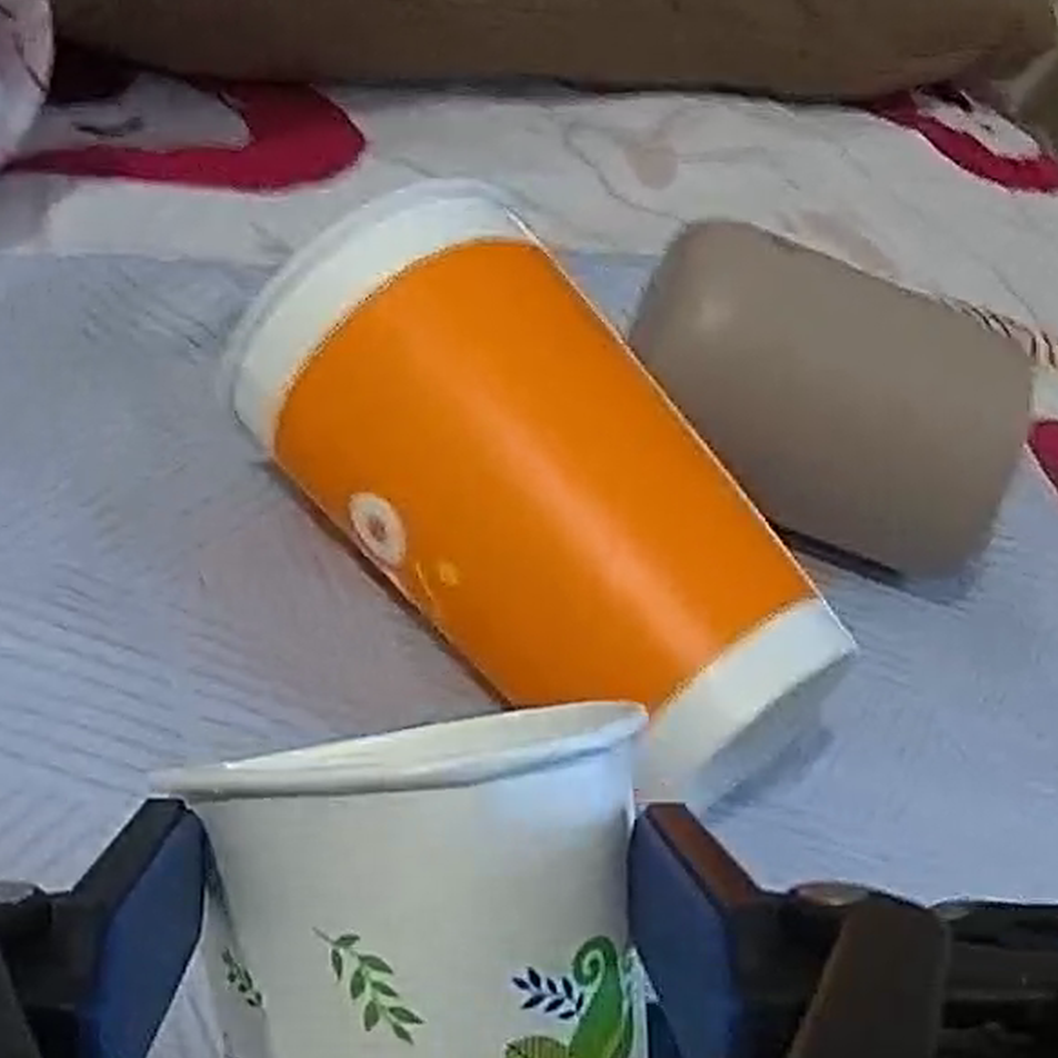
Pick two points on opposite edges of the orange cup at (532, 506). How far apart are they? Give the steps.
True size ≈ 6.9 cm
Endpoints: (415, 606), (664, 394)
Apparent size = √((664 − 415)² + (606 − 394)²) = 327 px
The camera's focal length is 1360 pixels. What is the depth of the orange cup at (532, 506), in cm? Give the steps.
Distance = focal length × true size ÷ apparent size = 1360 × 6.9 ÷ 327 = 28.7 cm
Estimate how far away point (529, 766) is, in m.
0.137
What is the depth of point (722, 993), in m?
0.107
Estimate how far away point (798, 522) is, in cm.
36.2
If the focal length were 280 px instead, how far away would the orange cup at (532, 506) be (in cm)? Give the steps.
Distance = focal length × true size ÷ apparent size = 280 × 6.9 ÷ 327 = 5.9 cm
